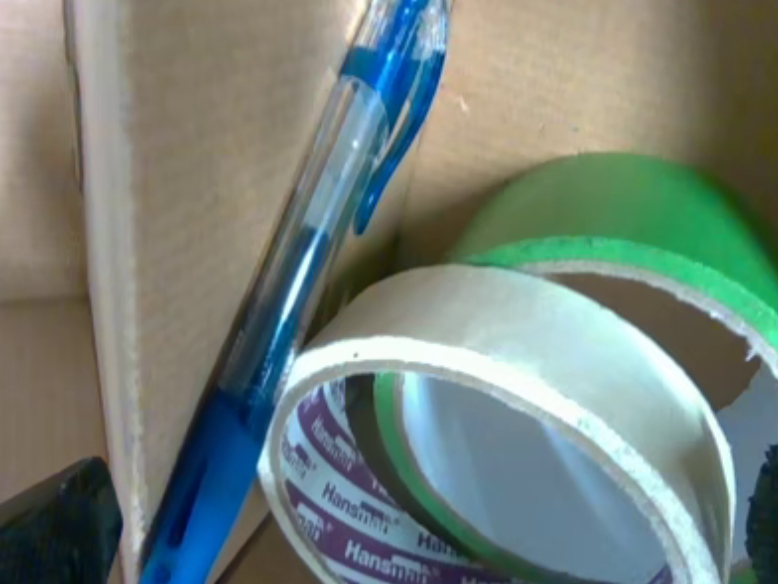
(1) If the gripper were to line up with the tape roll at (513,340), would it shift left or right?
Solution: For alignment with the tape roll at (513,340), the direction of travel is right.
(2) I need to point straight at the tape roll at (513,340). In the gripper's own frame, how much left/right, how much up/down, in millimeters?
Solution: The sideways and vertical offset from the gripper's axis to the tape roll at (513,340) is 12mm to the right and 20mm up.
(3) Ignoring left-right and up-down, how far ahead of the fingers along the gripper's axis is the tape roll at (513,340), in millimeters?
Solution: To be level with the tape roll at (513,340), the gripper must still advance 9mm.
